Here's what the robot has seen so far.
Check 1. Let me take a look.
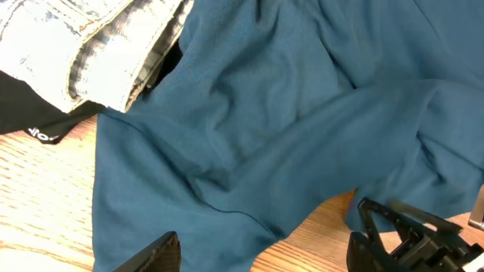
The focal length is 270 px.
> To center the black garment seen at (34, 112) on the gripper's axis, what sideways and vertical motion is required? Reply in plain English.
The end effector points straight at the black garment seen at (34, 112) after shifting 19.6 cm to the left and 0.1 cm up.
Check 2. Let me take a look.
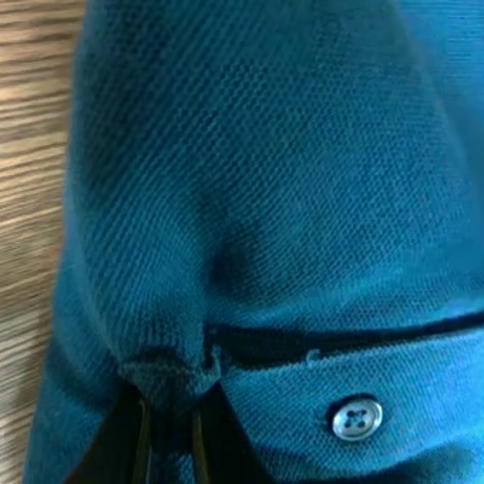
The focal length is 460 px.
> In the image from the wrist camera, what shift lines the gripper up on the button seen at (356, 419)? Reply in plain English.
Lining up the fingers on the button seen at (356, 419) means moving them 4.0 cm to the right and 0.9 cm down.
